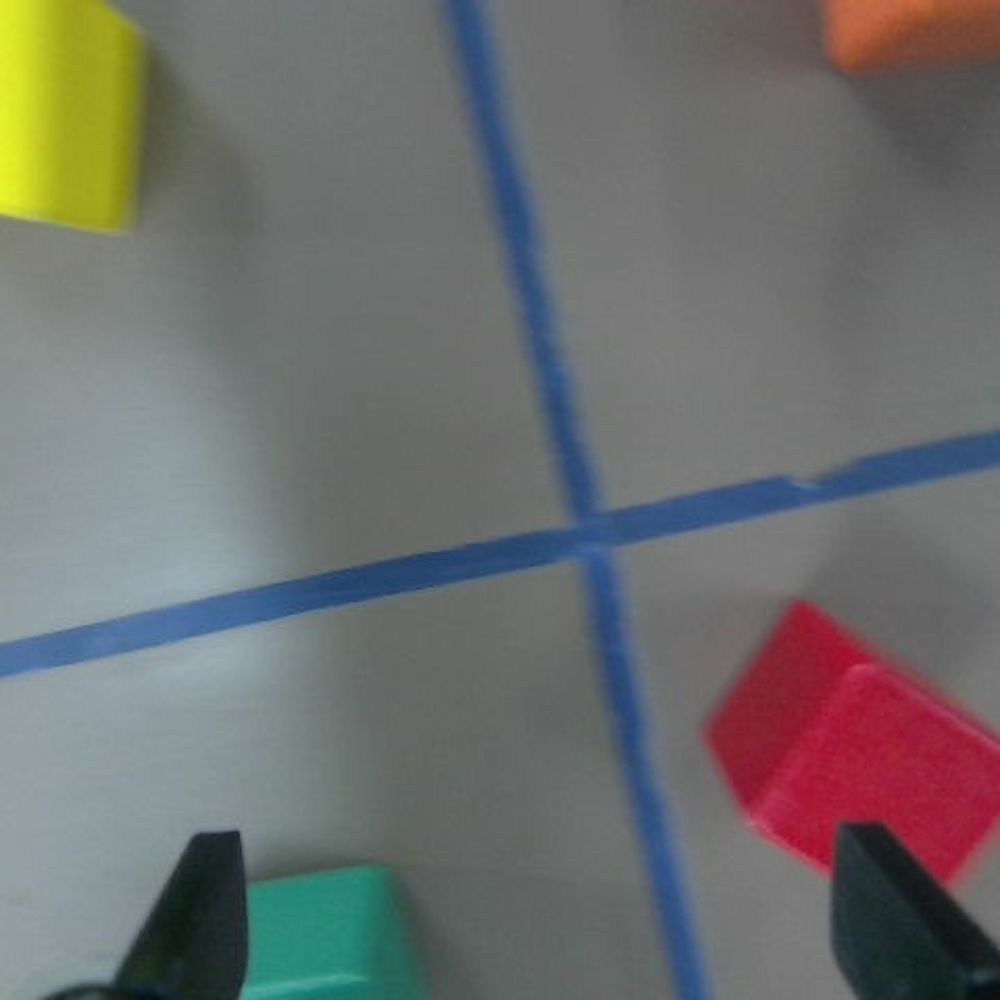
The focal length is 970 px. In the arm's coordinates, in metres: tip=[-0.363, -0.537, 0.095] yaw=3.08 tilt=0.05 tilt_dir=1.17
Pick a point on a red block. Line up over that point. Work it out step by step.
Red block: pixel (828, 738)
Going straight down, the gripper lands at: (509, 651)
Gap right in the image ≈ 0.071 m
Gap up in the image ≈ -0.007 m
Image right, in the arm's axes = (cos(yaw), sin(yaw)) = (cos(3.08), sin(3.08)) = (-0.998, 0.062)
Image up, in the arm's axes = (-sin(yaw), cos(yaw)) = (-0.062, -0.998)
Move = gap right · image right + gap up · image up = 0.071 · (-0.998, 0.062) + (-0.007) · (-0.062, -0.998) = (-0.070, 0.011) m
Goal = tip + move = (-0.363, -0.537) + (-0.070, 0.011) = (-0.433, -0.526) m
Length of the move = √((-0.070)² + 0.011²) = 0.071 m
Already lined up (within 0.02 m)? 0.071 ≥ 0.02, so no
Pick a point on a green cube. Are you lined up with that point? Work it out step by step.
Green cube: pixel (328, 928)
Going straight down, the gripper lands at: (509, 651)
Gap right in the image ≈ -0.049 m
Gap up in the image ≈ -0.067 m
Image right, in the arm's axes = (cos(yaw), sin(yaw)) = (cos(3.08), sin(3.08)) = (-0.998, 0.062)
Image up, in the arm's axes = (-sin(yaw), cos(yaw)) = (-0.062, -0.998)
Move = gap right · image right + gap up · image up = -0.049 · (-0.998, 0.062) + (-0.067) · (-0.062, -0.998) = (0.053, 0.064) m
Goal = tip + move = (-0.363, -0.537) + (0.053, 0.064) = (-0.310, -0.473) m
Length of the move = √(0.053² + 0.064²) = 0.083 m
Lined up (within 0.02 m)? 0.083 ≥ 0.02, so no
